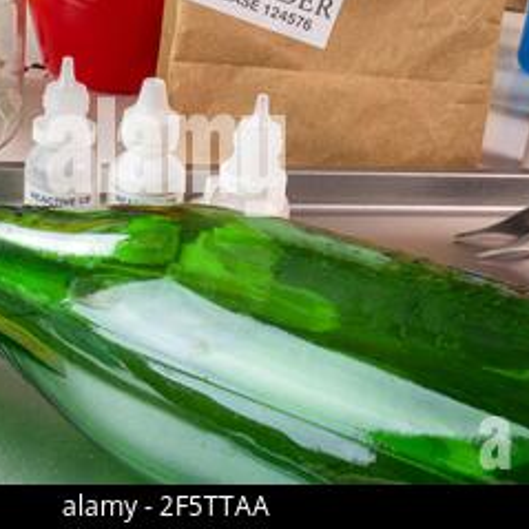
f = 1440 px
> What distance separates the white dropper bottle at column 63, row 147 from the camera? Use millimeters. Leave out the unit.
476
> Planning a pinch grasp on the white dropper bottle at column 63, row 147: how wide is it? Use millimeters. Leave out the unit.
20
